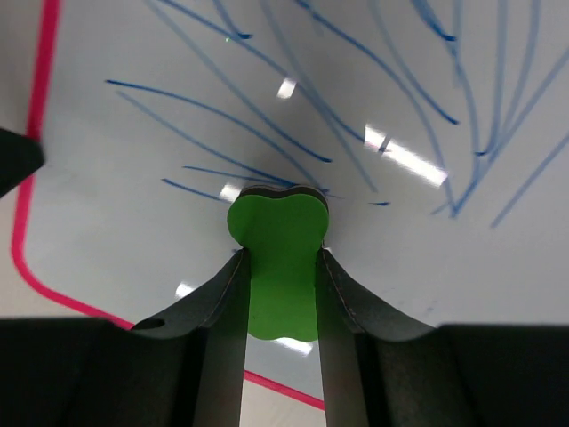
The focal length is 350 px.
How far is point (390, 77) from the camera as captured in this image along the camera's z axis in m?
0.131

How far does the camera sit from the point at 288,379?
197 millimetres

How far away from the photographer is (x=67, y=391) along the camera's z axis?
0.104ft

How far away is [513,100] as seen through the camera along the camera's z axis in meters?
0.131

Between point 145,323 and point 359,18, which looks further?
point 359,18

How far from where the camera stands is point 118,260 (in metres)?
0.173

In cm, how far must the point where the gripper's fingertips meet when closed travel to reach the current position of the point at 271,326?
3.5

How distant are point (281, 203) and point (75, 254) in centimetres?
11.3

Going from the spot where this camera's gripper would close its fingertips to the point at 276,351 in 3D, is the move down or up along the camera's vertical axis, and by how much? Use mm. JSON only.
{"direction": "down", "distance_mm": 55}

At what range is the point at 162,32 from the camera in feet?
0.429

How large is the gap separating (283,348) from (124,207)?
109 mm

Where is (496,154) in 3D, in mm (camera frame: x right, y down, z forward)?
(86, -26, 140)

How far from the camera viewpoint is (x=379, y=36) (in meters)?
0.126

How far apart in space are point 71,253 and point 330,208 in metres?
0.131

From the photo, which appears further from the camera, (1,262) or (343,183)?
(1,262)

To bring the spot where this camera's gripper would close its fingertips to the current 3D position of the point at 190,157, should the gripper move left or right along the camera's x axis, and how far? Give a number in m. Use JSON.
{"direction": "left", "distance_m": 0.040}

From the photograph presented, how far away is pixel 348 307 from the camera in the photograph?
0.086m

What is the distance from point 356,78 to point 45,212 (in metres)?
0.155

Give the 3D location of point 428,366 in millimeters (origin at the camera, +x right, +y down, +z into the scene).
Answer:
(17, 18, 41)

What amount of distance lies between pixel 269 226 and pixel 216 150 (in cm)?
4.0

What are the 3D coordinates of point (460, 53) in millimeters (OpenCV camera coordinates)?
(64, -61, 126)

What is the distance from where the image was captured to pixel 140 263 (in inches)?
6.81

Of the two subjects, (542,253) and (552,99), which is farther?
(542,253)

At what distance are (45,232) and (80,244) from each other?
0.058 ft

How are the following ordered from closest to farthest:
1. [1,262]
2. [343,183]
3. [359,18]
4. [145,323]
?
1. [145,323]
2. [359,18]
3. [343,183]
4. [1,262]

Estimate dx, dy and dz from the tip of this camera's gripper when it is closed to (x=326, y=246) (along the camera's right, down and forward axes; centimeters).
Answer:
(2.1, -0.4, 1.2)

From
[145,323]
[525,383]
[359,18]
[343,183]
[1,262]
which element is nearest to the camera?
[525,383]
